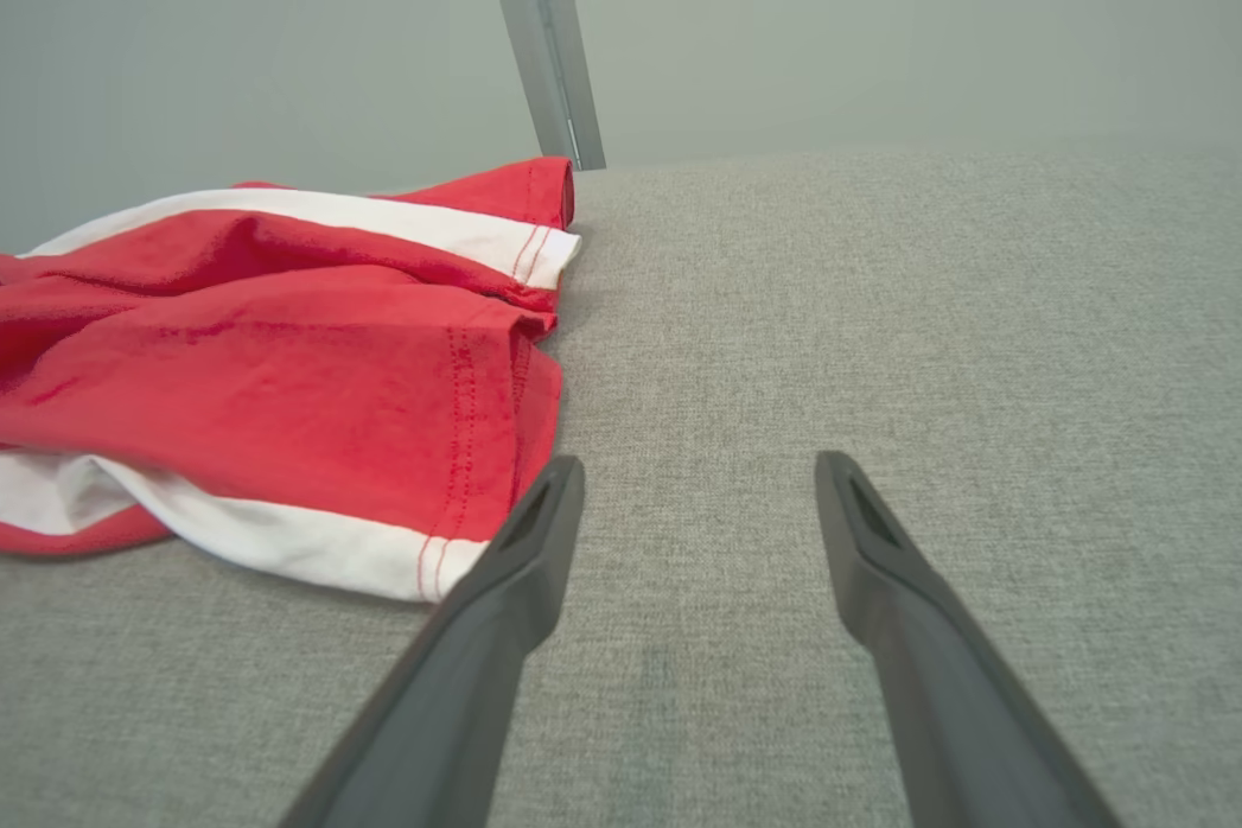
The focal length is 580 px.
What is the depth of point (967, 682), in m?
0.065
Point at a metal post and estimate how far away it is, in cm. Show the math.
Position in the image: (552, 76)
Opposite edges: (523, 90), (588, 78)
Apparent size = sqrt((588 - 523)^2 + (90 - 78)^2) = 66 px
Physical size ≈ 7.4 cm
Distance from the camera = focal length * physical size / apparent size = 580 * 7.4 / 66 = 65.0 cm
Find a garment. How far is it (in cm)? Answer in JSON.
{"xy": [273, 379], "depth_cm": 18.4}
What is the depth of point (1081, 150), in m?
0.322
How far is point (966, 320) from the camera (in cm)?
21.1
